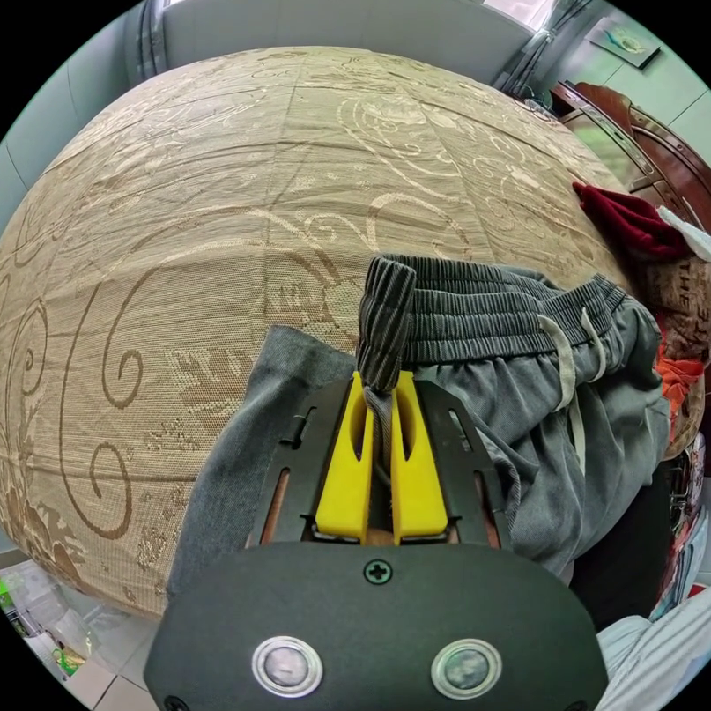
- Looking at this photo, what's the depth of pixel (228, 450)?
- The z-distance from the camera to pixel (228, 450) is 14.3 centimeters.
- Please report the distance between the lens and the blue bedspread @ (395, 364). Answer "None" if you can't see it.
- None
- Tell me the distance from the camera to the beige patterned bedspread @ (216, 195). Answer "None" if you can't see it.
- Looking through the camera, the beige patterned bedspread @ (216, 195) is about 22.5 centimeters away.
